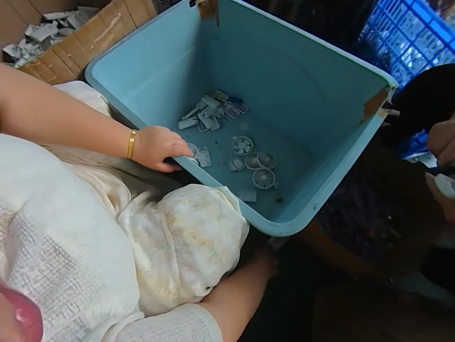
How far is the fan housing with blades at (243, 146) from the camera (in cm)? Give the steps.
Edge pixels: (231, 145), (253, 145)
True size ≈ 9.8 cm
Size in pixels = 253 - 231 = 22 px
Focal length ≈ 200 px
Distance from the camera = focal length · true size / size in pixels = 200 · 9.8 / 22 = 89.1 cm
